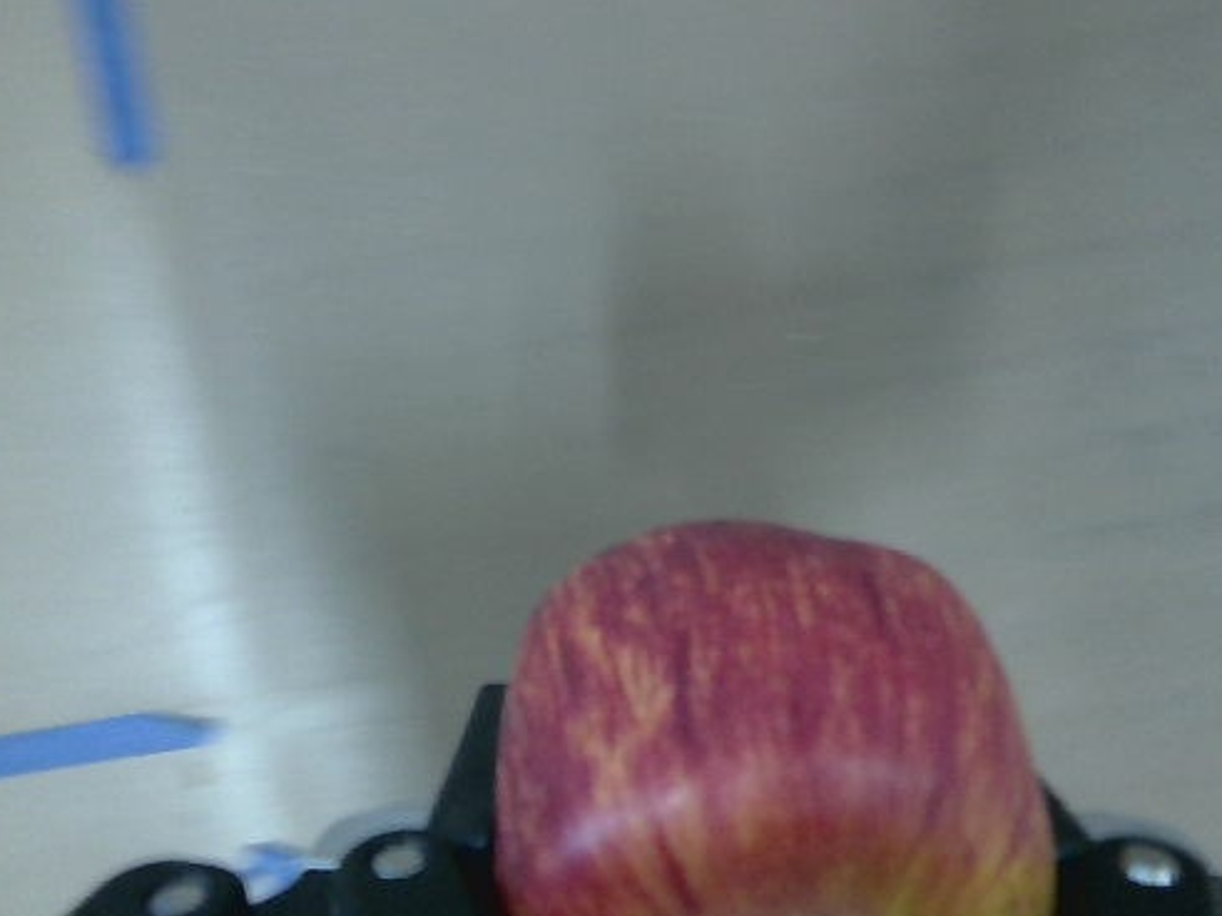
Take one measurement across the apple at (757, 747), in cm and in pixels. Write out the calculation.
Actual size ≈ 5.3 cm
Edge pixels: (499, 747), (1026, 747)
Size in pixels = 1026 - 499 = 527 px
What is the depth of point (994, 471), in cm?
22.4
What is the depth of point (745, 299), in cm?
21.9
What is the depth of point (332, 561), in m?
0.229
